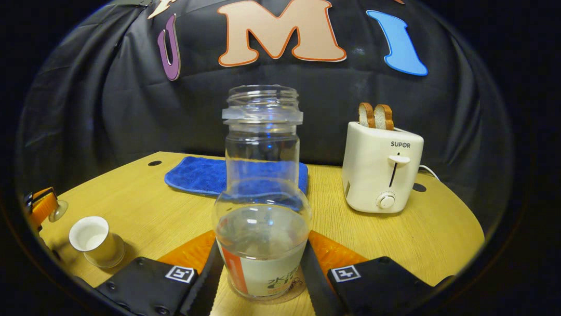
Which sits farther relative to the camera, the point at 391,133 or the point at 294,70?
the point at 294,70

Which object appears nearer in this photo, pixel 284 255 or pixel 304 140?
pixel 284 255

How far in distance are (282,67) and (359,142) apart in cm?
32.7

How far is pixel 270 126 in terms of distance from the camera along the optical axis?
0.072 m

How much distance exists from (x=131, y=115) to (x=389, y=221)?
118.5 centimetres

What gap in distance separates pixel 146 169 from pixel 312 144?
593 mm

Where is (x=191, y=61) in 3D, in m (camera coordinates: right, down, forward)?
(-0.317, -0.411, 0.449)

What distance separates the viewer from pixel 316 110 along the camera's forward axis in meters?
0.444

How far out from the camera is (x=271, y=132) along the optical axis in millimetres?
72

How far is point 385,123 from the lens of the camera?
284 millimetres

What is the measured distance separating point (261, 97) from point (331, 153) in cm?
45.4

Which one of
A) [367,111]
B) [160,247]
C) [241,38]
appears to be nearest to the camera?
[160,247]

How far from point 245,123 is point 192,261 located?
99mm

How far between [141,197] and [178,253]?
1.091 feet

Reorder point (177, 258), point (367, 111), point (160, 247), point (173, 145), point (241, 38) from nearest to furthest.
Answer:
point (177, 258) < point (160, 247) < point (367, 111) < point (241, 38) < point (173, 145)

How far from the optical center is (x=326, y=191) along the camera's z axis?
363 millimetres

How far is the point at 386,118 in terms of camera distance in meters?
0.279

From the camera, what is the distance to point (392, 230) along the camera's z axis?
0.207 meters

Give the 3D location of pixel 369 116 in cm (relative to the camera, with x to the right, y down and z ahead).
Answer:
(17.5, -9.2, 28.2)

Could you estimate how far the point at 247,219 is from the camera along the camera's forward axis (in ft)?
0.254

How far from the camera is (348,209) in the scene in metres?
0.287

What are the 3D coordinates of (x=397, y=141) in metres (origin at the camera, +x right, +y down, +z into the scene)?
(0.178, -0.029, 0.205)
